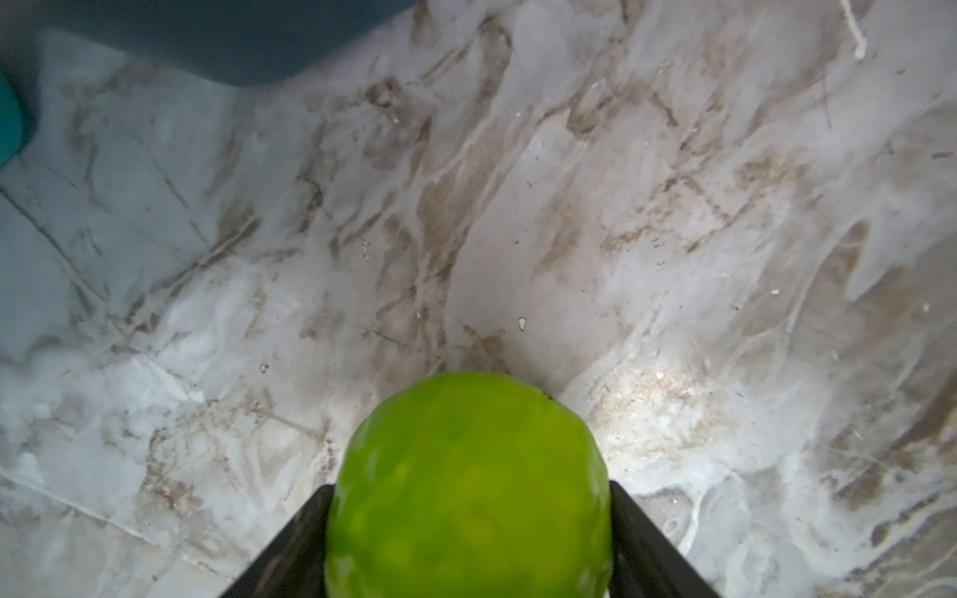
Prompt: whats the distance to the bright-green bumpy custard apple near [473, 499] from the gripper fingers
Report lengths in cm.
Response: 3.5

